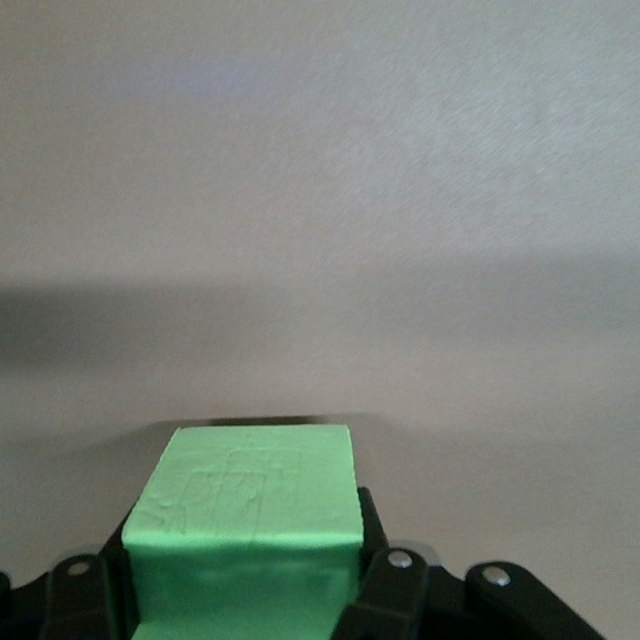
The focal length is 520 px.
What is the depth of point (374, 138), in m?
0.176
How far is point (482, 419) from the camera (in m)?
0.195
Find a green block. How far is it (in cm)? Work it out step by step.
Position in the image: (243, 530)
Endpoints: (123, 532), (362, 532)
Span in the image = 362 - 123 = 239 px
Actual span ~ 5.5 cm
Depth = focal length * actual span / span in the image = 520 * 5.5 / 239 = 12.0 cm
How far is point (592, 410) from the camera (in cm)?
19.6
